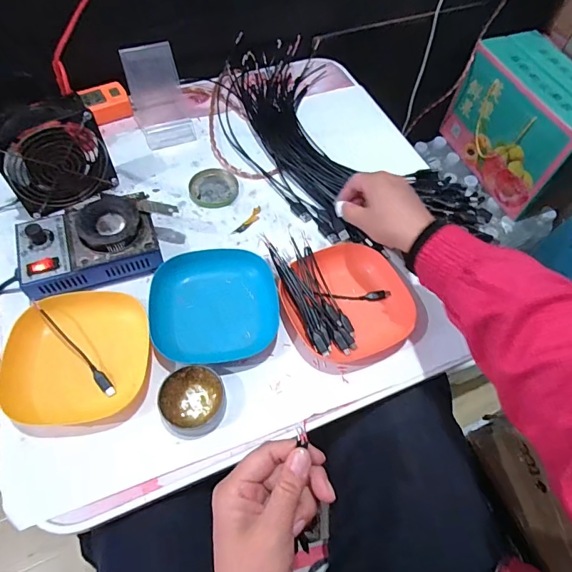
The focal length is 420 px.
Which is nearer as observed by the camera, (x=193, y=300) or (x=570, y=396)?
(x=570, y=396)

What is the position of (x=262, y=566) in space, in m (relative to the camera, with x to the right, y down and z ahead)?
(-0.015, 0.183, 0.273)

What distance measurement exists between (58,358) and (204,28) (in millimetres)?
546

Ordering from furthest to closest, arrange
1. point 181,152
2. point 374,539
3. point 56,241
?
point 181,152 > point 56,241 > point 374,539

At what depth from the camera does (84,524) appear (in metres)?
0.373

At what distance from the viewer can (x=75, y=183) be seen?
0.534 meters

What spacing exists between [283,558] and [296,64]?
720mm

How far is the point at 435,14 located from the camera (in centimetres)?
78.3

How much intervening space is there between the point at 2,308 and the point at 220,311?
24.6cm

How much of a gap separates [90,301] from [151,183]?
0.200 m

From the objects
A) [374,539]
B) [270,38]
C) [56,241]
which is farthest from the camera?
[270,38]

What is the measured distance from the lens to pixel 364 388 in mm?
444

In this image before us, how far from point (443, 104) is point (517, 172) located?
0.257 meters

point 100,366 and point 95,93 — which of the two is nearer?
point 100,366

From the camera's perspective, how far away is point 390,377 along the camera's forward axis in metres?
0.452

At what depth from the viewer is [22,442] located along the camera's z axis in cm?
39.0

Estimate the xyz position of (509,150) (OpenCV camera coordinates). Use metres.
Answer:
(0.482, -0.293, 0.904)

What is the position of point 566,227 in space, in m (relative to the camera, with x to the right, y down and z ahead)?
(0.476, -0.100, 0.710)

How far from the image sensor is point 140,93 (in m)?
0.622

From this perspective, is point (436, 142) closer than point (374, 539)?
No

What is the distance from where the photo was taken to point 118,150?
0.614 meters

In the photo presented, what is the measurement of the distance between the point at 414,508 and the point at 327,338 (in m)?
0.190

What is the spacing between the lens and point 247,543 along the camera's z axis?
281mm
